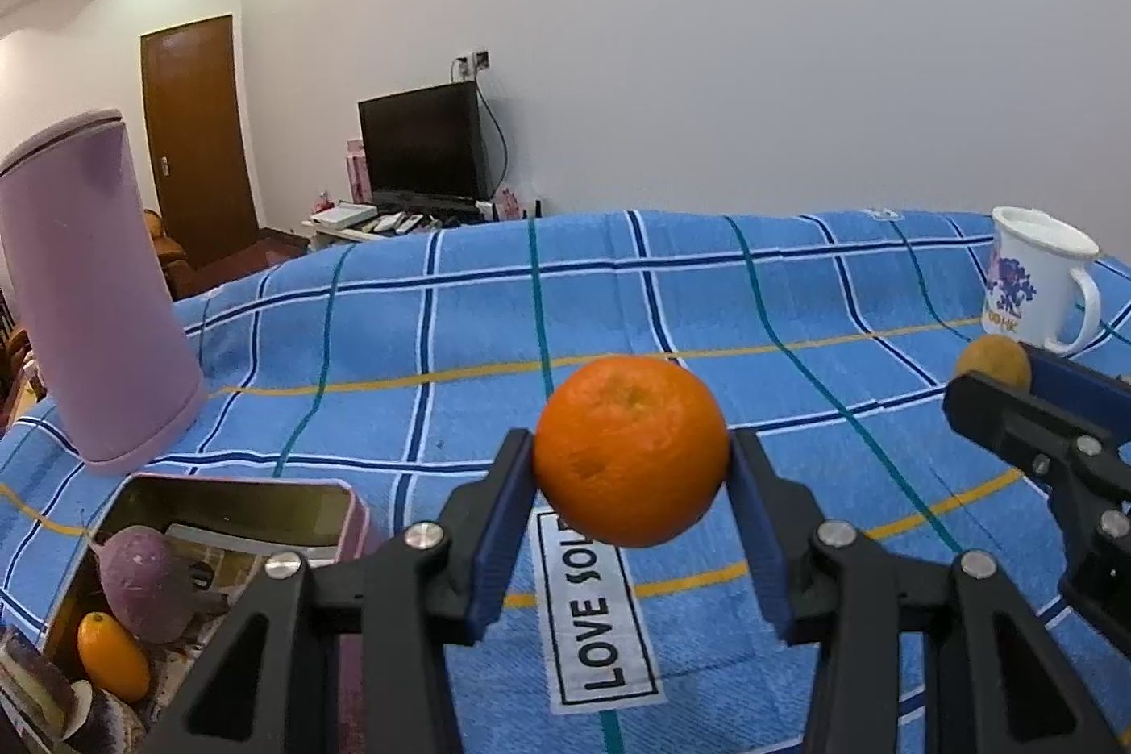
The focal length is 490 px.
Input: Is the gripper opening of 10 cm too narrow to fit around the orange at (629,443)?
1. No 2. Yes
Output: 1. No
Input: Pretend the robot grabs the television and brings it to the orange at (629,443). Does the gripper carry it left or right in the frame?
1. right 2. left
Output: 1. right
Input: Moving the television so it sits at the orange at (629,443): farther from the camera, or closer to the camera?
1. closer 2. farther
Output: 1. closer
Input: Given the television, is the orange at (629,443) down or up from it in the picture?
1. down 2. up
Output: 1. down
